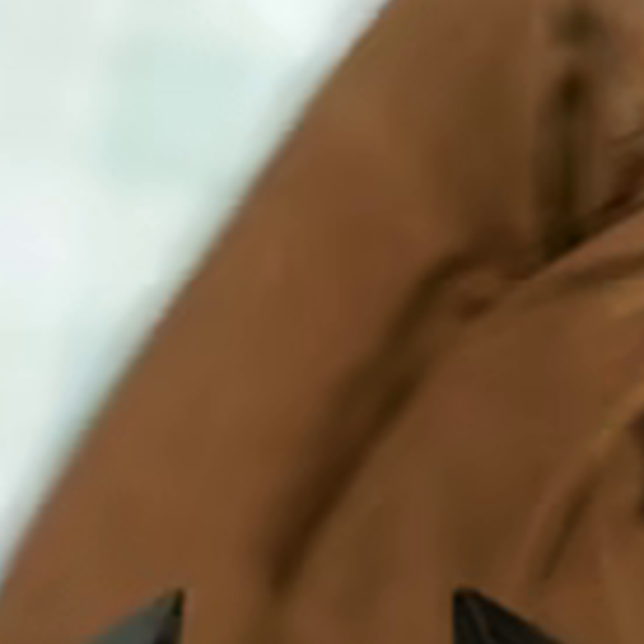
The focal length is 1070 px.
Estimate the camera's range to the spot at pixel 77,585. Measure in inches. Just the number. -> 12.5
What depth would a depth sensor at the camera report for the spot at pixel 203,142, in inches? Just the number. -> 13.6
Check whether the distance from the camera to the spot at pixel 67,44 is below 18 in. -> Yes.
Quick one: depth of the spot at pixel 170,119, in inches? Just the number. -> 13.5
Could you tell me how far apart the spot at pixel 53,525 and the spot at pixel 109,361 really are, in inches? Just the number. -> 2.1
